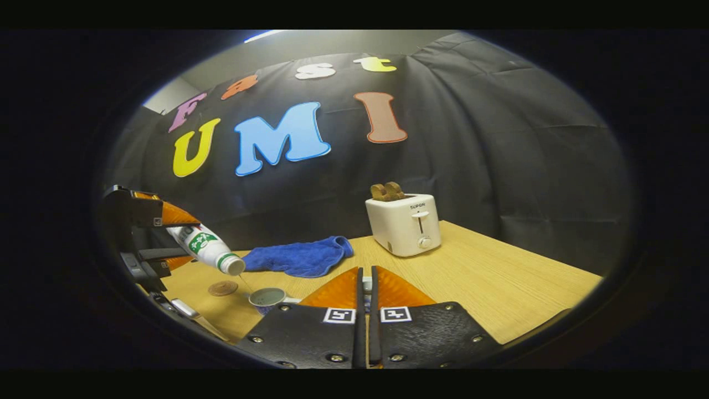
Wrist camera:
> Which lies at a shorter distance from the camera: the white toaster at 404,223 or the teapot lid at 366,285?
Looks like the teapot lid.
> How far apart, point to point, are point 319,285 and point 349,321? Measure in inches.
Roughly 10.2 in.
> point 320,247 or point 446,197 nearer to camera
Point 320,247.
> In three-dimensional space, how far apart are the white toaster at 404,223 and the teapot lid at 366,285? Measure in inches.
Straight line: 9.5 in.
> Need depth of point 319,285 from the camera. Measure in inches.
I'd estimate 11.4 in.
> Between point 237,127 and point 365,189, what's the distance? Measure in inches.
Somewhere around 22.0 in.
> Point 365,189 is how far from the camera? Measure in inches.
Maybe 20.4 in.
